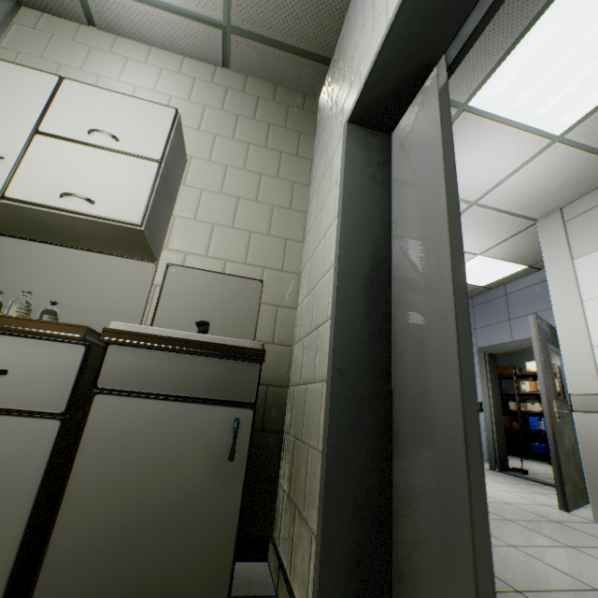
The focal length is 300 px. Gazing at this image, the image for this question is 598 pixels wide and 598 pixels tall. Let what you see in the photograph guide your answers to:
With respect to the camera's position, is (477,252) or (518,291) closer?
(477,252)

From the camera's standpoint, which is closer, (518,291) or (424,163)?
(424,163)

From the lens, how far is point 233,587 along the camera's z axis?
1.28 m

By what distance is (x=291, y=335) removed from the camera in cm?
191

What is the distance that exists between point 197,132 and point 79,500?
2261 mm

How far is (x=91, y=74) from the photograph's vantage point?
215 centimetres

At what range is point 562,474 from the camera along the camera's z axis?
3029mm

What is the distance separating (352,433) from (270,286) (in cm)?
116

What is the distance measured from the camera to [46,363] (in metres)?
1.07

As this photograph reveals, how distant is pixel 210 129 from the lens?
2.25 metres

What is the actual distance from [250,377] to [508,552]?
2140mm

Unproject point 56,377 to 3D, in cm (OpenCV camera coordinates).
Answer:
(-87, 28, 107)

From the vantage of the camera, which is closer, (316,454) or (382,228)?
(316,454)

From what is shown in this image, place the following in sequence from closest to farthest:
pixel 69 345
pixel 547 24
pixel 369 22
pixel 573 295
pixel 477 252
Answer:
pixel 69 345, pixel 369 22, pixel 547 24, pixel 573 295, pixel 477 252

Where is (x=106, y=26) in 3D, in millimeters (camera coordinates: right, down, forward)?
(-1454, -2053, 2254)

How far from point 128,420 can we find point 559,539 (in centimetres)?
314

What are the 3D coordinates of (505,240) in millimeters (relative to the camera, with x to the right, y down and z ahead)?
(3012, -854, 4371)

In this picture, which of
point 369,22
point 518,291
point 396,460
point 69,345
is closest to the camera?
point 396,460

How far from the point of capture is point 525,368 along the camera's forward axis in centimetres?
892

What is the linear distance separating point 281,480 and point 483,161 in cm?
344

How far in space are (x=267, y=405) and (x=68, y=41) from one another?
296 cm

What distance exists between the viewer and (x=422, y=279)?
1041mm

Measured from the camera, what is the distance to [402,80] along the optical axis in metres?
1.27
